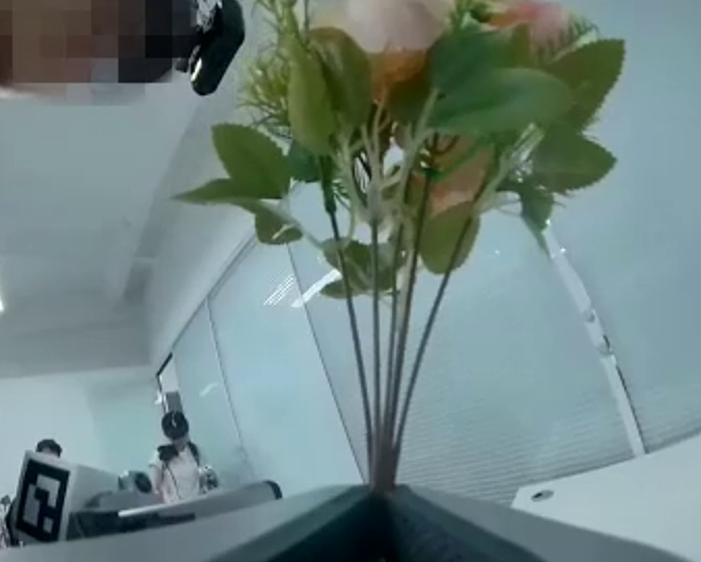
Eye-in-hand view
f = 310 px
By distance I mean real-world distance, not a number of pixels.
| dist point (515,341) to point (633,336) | 0.35 meters |
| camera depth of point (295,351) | 1.58 meters |
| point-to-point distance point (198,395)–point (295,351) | 1.51 meters |
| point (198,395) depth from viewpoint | 2.48 meters |
